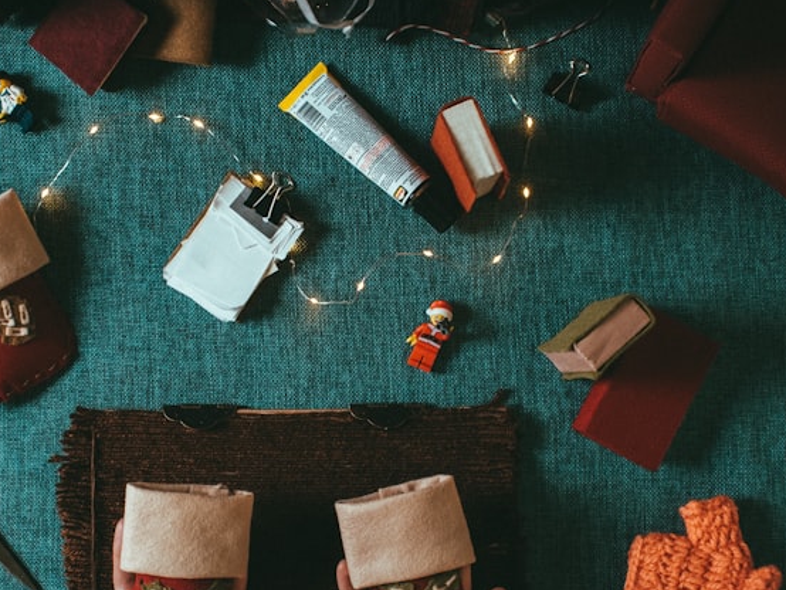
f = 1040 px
point 288,508 distance from viewpoint: 610 mm
point 243,264 range from camera: 611 mm
the fringed placemat at 285,511 observed depth: 610 mm
point 371,521 distance to camera: 557 mm
distance between point 371,521 and the fringed placemat at 285,511: 71 mm
